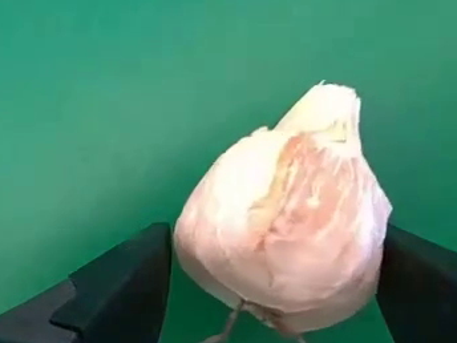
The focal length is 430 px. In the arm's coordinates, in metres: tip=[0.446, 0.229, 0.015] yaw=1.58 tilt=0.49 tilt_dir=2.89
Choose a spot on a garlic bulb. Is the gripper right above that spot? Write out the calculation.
Garlic bulb: pixel (282, 218)
Spot straight below the gripper: (269, 250)
Offset right in the image ≈ -0.003 m
Offset up in the image ≈ 0.008 m
Image right, in the arm's axes = (cos(yaw), sin(yaw)) = (cos(1.58), sin(1.58)) = (-0.009, 1.000)
Image up, in the arm's axes = (-sin(yaw), cos(yaw)) = (-1.000, -0.009)
Move = offset right · image right + offset up · image up = -0.003 · (-0.009, 1.000) + 0.008 · (-1.000, -0.009) = (-0.008, -0.003) m
New position = tip + move = (0.446, 0.229) + (-0.008, -0.003) = (0.438, 0.226) m
Length of the move = √((-0.008)² + (-0.003)²) = 0.009 m
Lined up (within 0.02 m)? 0.009 < 0.02, so yes
